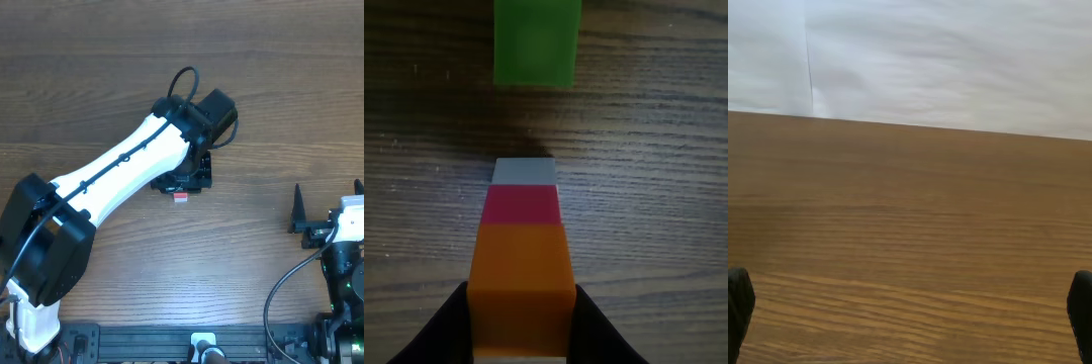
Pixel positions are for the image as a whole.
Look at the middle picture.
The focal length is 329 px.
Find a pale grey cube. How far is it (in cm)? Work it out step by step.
Position in the image: (525, 173)
Opposite edges: (493, 171), (555, 171)
Span in the image = 555 - 493 = 62 px
Physical span ~ 2.5 cm
Distance from the camera = focal length * physical span / span in the image = 329 * 2.5 / 62 = 13.3 cm
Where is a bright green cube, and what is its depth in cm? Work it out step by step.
Position in the image: (538, 40)
Opposite edges: (495, 43), (576, 43)
Span in the image = 576 - 495 = 81 px
Physical span ~ 2.5 cm
Distance from the camera = focal length * physical span / span in the image = 329 * 2.5 / 81 = 10.2 cm
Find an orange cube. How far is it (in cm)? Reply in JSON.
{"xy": [522, 273], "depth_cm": 8.3}
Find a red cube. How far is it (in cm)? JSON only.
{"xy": [522, 205], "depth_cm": 11.0}
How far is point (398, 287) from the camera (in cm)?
18.3
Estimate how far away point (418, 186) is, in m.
0.154
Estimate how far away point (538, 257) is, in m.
0.088
